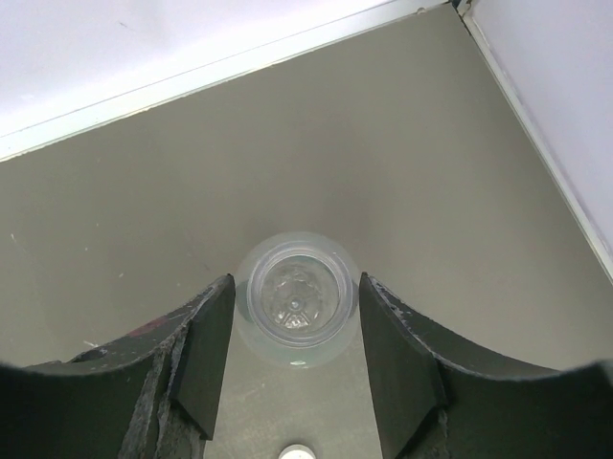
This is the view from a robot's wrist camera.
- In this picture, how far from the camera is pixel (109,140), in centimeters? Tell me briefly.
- Along the camera's viewing axis, pixel (109,140) is 35.3 centimeters out.
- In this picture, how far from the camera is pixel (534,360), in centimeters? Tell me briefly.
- Along the camera's viewing axis, pixel (534,360) is 32.7 centimeters out.
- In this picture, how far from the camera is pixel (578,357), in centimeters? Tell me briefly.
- Along the camera's viewing axis, pixel (578,357) is 32.9 centimeters out.
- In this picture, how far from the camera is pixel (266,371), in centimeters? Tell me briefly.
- Along the camera's viewing axis, pixel (266,371) is 31.6 centimeters out.
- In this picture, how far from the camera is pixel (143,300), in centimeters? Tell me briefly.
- Along the camera's viewing axis, pixel (143,300) is 32.4 centimeters out.
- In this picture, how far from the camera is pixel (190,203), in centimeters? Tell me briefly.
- Along the camera's viewing axis, pixel (190,203) is 34.3 centimeters out.
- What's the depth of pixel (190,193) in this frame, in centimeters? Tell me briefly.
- In this image, the depth of pixel (190,193) is roughly 34.5 centimeters.
